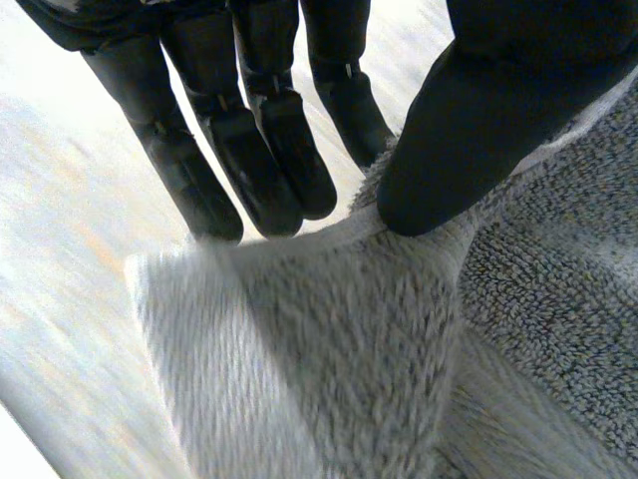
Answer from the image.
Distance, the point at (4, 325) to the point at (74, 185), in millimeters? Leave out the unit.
165
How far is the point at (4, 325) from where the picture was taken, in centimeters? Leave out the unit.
41.1
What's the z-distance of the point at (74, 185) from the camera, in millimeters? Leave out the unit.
431
